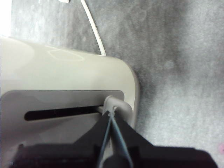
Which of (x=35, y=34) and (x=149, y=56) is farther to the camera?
(x=35, y=34)

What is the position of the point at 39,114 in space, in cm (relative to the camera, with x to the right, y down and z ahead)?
(-5.4, 2.2, 11.3)

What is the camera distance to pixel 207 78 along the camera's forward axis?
0.483ft

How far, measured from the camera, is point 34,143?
107 mm

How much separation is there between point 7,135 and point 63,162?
0.063 metres

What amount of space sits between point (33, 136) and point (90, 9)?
0.760ft

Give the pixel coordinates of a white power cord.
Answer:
(92,26)

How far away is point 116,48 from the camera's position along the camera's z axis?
0.228 meters

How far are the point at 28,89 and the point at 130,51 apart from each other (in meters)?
0.141

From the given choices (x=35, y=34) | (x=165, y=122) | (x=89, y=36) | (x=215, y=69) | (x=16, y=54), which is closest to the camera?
(x=16, y=54)

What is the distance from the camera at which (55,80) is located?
11.5 centimetres

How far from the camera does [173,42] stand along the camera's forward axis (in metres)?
0.169

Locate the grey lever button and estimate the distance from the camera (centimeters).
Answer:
(117, 105), 13.4 centimeters

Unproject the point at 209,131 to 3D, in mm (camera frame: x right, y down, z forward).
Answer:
(87, 45, 146)

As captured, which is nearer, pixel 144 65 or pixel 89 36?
pixel 144 65

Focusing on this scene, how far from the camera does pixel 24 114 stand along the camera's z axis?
10.0 centimetres

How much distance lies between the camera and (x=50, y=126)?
113 mm

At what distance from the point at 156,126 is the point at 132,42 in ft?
0.361

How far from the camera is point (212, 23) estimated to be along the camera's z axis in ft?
0.471
